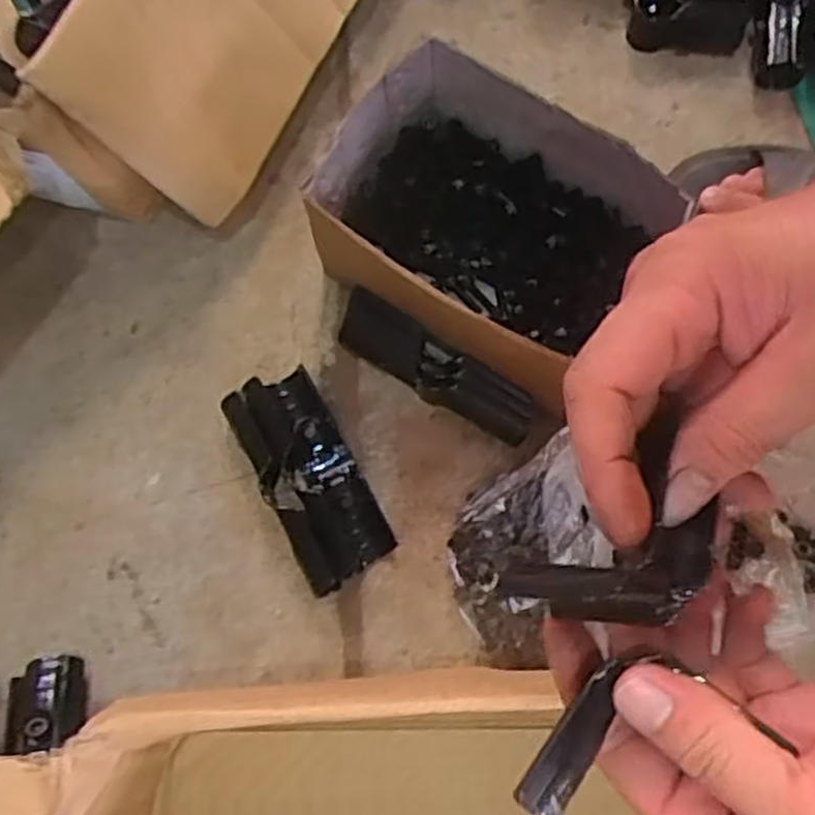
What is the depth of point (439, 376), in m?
0.499
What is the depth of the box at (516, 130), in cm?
50.7
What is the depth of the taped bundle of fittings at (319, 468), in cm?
49.4
